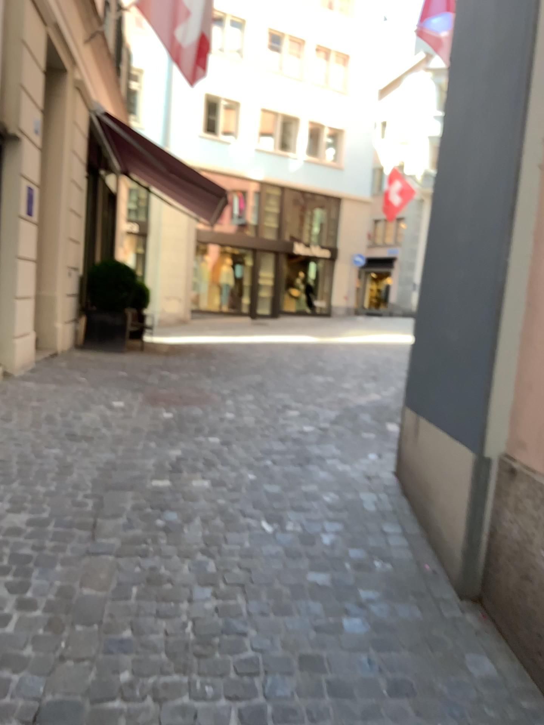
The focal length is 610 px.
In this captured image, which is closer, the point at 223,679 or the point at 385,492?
the point at 223,679

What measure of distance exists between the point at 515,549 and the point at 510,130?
1611 mm

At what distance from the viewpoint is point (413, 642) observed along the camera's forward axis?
2203 millimetres

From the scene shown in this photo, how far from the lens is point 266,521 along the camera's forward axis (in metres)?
2.98

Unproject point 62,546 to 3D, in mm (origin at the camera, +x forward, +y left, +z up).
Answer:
(2619, 902, -797)

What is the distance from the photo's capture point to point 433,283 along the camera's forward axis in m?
3.19

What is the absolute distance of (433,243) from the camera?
3.18 m

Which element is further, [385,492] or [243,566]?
[385,492]

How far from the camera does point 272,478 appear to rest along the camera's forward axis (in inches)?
137

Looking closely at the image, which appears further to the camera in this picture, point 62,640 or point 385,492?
point 385,492

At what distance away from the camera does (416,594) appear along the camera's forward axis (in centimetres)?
249

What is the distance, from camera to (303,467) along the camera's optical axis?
3.67m

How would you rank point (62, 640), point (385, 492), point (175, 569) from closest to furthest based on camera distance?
point (62, 640) → point (175, 569) → point (385, 492)

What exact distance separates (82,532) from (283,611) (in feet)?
3.32

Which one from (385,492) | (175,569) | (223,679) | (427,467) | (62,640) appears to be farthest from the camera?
(385,492)

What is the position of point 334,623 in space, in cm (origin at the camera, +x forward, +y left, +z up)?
(227, -23, -97)

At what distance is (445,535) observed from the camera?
277 centimetres

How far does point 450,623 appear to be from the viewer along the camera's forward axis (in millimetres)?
2328

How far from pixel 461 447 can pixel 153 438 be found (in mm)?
2189

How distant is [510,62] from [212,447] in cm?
268

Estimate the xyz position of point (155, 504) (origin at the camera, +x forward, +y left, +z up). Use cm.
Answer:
(309, 59, -72)

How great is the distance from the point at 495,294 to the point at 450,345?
0.48 meters

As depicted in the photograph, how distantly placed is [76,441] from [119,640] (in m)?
2.00
